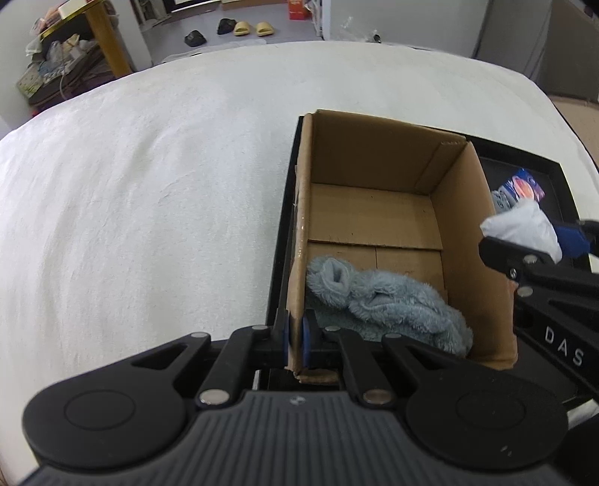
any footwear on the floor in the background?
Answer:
Yes, near the top.
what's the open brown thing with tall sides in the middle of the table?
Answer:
It's a cardboard box.
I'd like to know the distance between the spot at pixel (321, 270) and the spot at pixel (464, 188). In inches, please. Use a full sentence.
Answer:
The direct distance between the spot at pixel (321, 270) and the spot at pixel (464, 188) works out to 5.7 inches.
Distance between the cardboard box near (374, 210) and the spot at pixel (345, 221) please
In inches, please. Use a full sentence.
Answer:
Taking depth into account, the cardboard box near (374, 210) and the spot at pixel (345, 221) are 1.3 inches apart.
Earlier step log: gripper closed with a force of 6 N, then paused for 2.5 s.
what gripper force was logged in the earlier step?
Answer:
The logged gripper force was 6 N.
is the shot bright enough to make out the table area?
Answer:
Yes, it's well lit.
